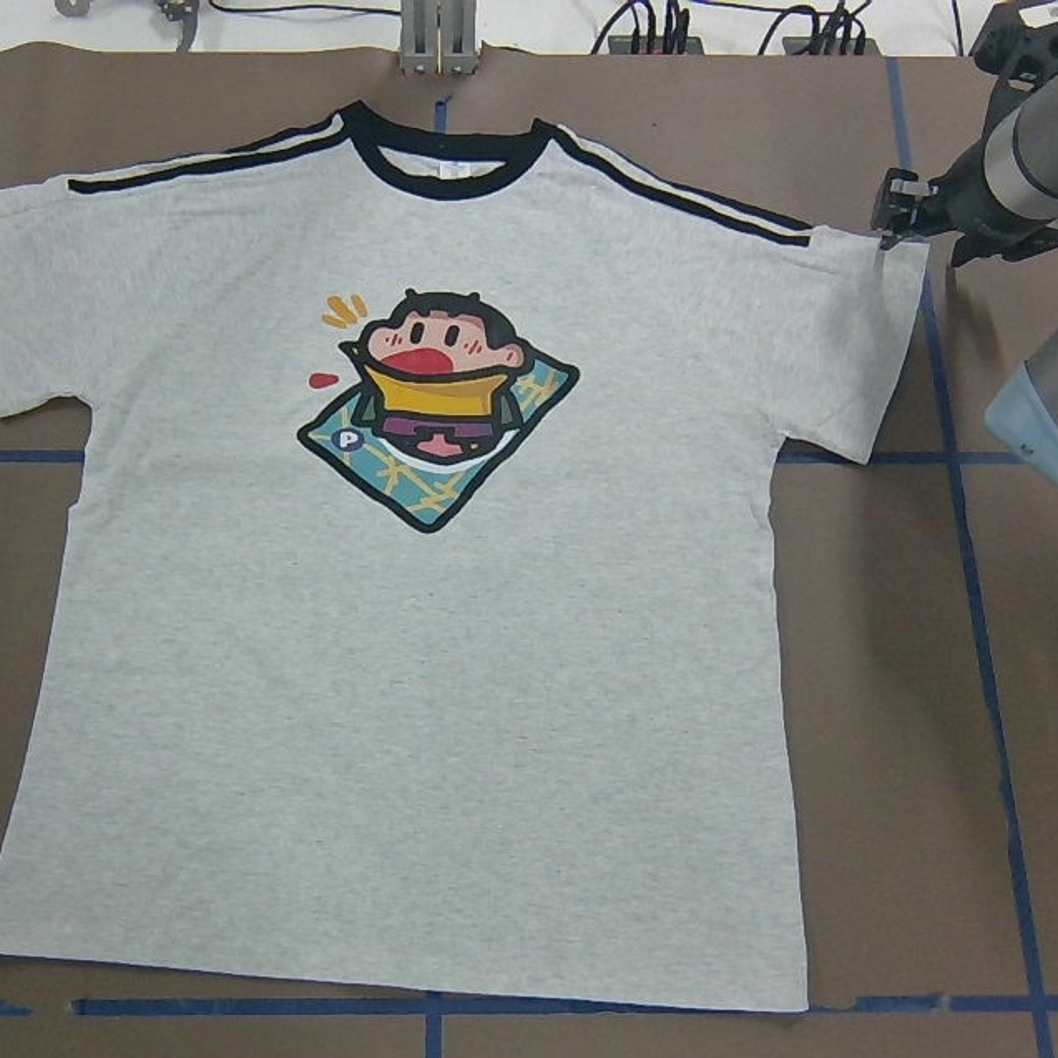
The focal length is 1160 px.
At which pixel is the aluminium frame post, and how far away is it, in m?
(437, 35), 0.990 m
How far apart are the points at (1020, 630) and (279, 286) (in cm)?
63.2
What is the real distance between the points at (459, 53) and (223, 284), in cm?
30.0
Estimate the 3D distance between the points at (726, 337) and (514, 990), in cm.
53.0
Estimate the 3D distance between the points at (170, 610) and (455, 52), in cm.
54.9
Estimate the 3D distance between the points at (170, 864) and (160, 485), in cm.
28.6
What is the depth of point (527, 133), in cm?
100.1
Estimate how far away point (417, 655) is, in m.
0.84
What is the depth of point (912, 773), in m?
0.82
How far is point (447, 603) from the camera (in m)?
0.85
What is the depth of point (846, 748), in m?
0.82
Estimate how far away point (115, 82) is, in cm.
102.6
